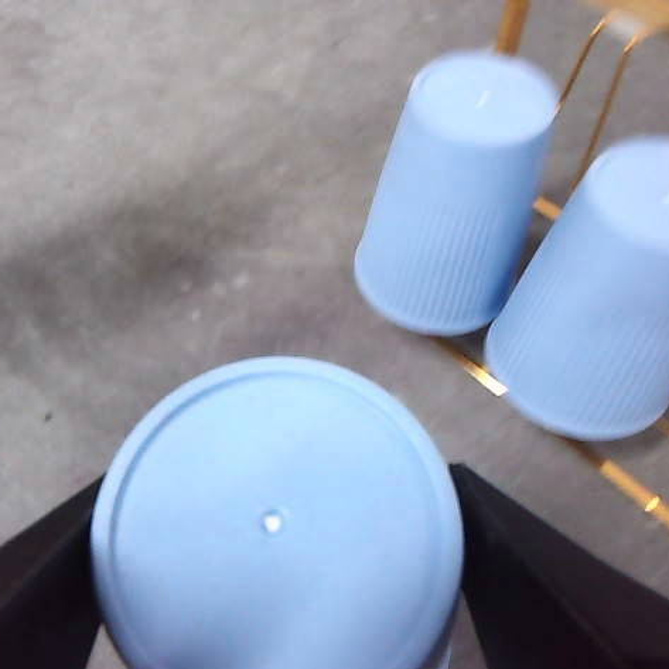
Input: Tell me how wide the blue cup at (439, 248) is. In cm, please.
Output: Around 6.4cm
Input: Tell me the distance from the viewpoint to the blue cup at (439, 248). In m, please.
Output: Around 0.275m
